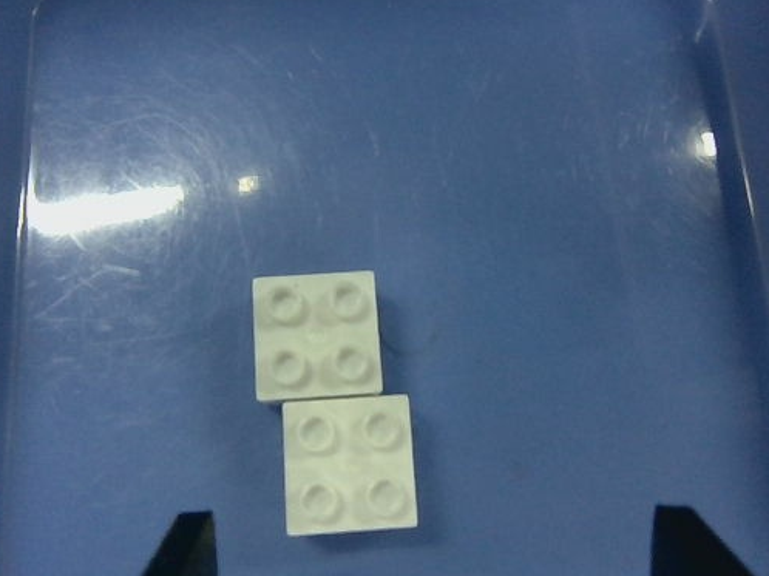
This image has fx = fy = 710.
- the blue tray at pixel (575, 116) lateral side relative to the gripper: right
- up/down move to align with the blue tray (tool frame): up by 9.9 centimeters
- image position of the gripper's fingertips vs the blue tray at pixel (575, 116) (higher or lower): lower
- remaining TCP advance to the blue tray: 7.1 centimeters
